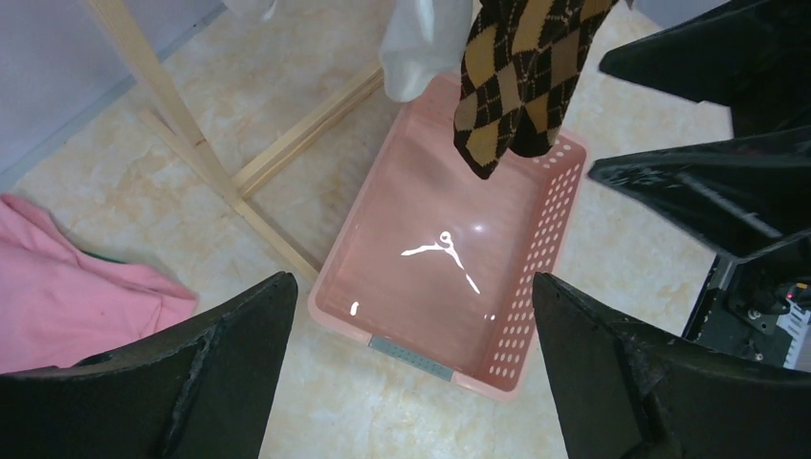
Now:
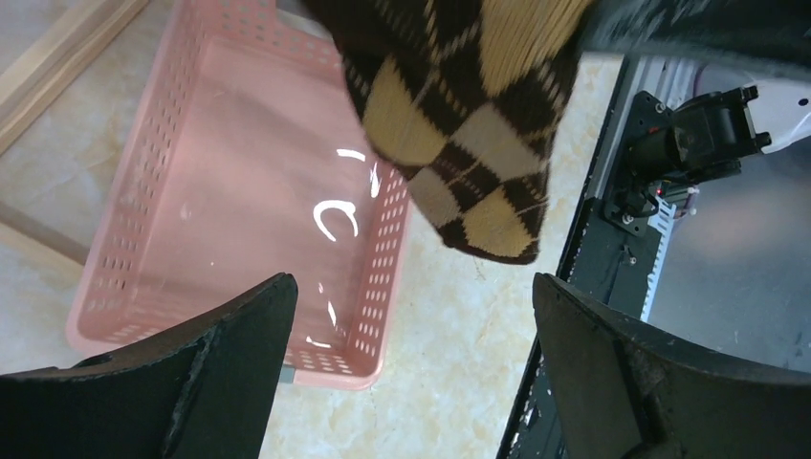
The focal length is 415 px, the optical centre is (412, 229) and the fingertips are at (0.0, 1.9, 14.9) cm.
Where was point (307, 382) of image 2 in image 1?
[463, 382]
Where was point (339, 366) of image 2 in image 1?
[481, 381]
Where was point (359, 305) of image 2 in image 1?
[495, 339]
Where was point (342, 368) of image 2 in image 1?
[484, 383]
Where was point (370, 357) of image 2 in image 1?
[508, 378]
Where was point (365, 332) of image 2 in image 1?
[502, 359]
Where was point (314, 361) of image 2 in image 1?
[463, 371]
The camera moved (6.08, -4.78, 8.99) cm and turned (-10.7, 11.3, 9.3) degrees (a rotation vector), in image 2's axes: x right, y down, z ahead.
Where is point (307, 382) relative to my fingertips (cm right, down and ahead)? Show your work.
Same point in image 1: (463, 382)
Lens distortion: small
Without the rotation = (463, 382) rotated by (10.7, -11.3, -9.3) degrees = (397, 295)
Parallax in x = 397 - 307 = 90 px
Pixels from centre = 397 - 412 = -15 px
Depth = (focal length × move right - pixels from centre × move ahead) / parallax = (415 × 6.08 - (-15) × 8.99) / 90 = (2523.2 - (-134.85)) / 90 = 2658.05 / 90 = 29.5 cm
Right of the camera = (x - centre x) × depth / focal length = (307 - 412) × 29.5 / 415 = -7.5 cm
Down from the camera = (y - centre y) × depth / focal length = (382 - 229) × 29.5 / 415 = 10.9 cm
From the fingertips = (right, down, depth) - fingertips = (-7.5, 10.9, 29.5) - (0.0, 1.9, 14.9) = (-7.5, 9.0, 14.6) cm
Would closing now pinch that exact spot? no
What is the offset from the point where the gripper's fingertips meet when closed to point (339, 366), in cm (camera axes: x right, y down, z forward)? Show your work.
Same point in image 1: (481, 381)
Lens distortion: small
Without the rotation = (481, 381) rotated by (10.7, -11.3, -9.3) degrees = (413, 290)
Parallax in y = 290 - 366 = -76 px
Pixels from centre = 290 - 229 = 61 px
Depth = (focal length × move down - pixels from centre × move ahead) / parallax = (415 × (-4.78) - 61 × 8.99) / (-76) = (-1983.7 - 548.39) / (-76) = -2532.09 / (-76) = 33.3 cm
Right of the camera = (x - centre x) × depth / focal length = (339 - 412) × 33.3 / 415 = -5.9 cm
Down from the camera = (y - centre y) × depth / focal length = (366 - 229) × 33.3 / 415 = 11.0 cm
From the fingertips = (right, down, depth) - fingertips = (-5.9, 11.0, 33.3) - (0.0, 1.9, 14.9) = (-5.9, 9.1, 18.4) cm
Would closing now pinch that exact spot? no
